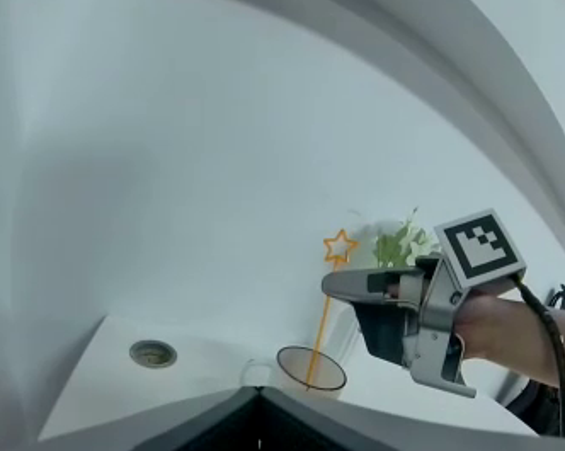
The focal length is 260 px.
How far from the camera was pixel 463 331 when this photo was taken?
0.192m

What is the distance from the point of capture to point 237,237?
0.417 m

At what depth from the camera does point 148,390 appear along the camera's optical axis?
0.758ft

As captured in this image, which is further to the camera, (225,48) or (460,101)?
(460,101)

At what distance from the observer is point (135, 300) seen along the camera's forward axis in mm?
367

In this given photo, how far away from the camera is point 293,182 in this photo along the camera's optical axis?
1.439 ft

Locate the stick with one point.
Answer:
(320, 332)

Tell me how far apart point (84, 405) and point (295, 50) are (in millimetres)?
582

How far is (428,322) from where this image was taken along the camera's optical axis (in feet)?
0.648

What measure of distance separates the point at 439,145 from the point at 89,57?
69.3 centimetres

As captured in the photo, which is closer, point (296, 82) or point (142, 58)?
point (142, 58)

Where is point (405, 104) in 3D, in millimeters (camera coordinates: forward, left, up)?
(500, -257, 254)

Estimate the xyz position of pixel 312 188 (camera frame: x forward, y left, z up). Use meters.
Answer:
(0.452, -0.052, 0.066)

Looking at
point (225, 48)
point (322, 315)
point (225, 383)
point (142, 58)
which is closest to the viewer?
point (225, 383)

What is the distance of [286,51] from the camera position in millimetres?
408

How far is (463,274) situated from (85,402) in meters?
0.375

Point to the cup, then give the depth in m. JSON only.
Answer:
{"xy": [310, 368], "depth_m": 0.254}

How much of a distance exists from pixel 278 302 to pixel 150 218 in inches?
10.43

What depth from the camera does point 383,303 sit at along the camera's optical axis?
0.248 m
